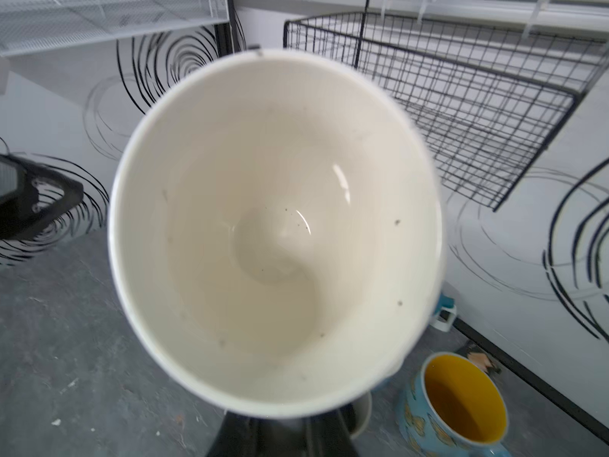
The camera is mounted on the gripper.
The camera sees the point at (x=357, y=420) at a depth of 280 mm.
The point at (x=522, y=443) appears at a camera distance of 375 mm.
Depth-wise, of the point at (x=143, y=67) and the point at (x=30, y=19), the nearer is the point at (x=30, y=19).
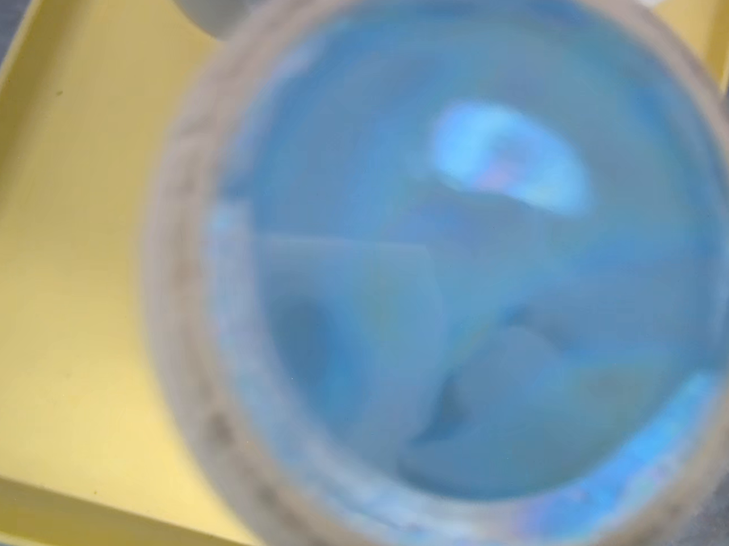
The camera sees the point at (x=145, y=154) at a depth of 162 mm.
The point at (x=156, y=397) appears at a camera distance of 153 mm.
Depth-wise, of the point at (x=481, y=536) and the point at (x=75, y=251), the nearer is the point at (x=481, y=536).
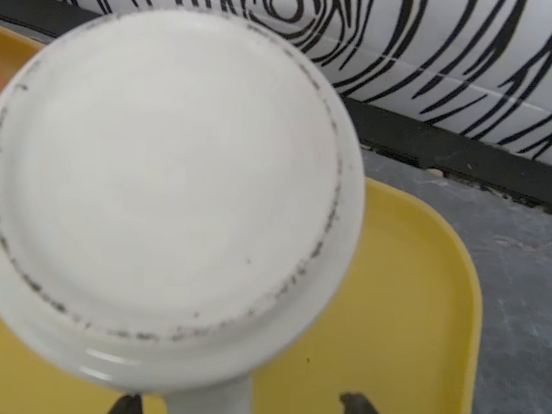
The camera sees the point at (x=213, y=108) at a depth of 90 mm.
The point at (x=374, y=112) appears at a camera distance of 227 mm.
